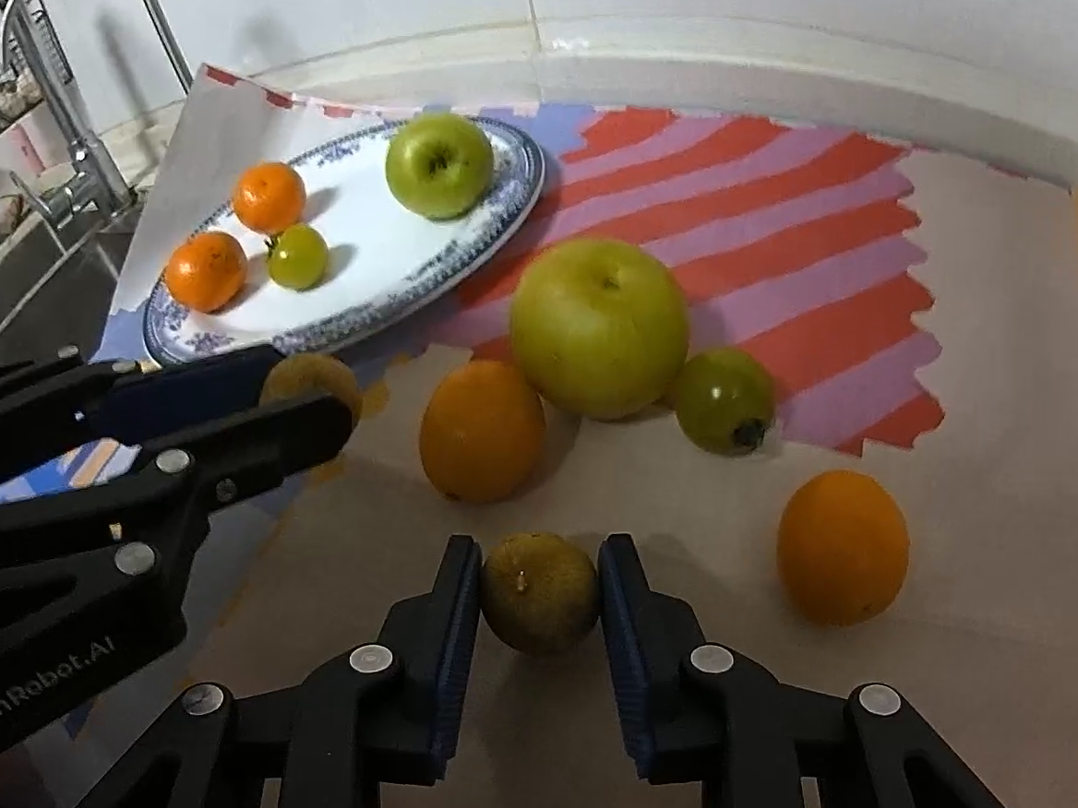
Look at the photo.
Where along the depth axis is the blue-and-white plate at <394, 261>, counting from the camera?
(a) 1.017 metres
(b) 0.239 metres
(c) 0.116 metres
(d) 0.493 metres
b
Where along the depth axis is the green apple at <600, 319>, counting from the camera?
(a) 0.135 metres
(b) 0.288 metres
a
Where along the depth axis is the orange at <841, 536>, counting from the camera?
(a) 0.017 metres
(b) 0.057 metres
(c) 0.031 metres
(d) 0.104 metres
d
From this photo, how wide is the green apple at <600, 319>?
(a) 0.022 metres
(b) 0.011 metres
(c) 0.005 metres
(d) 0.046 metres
d
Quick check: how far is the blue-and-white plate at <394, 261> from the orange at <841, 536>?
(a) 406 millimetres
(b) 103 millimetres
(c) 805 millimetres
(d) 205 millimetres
d
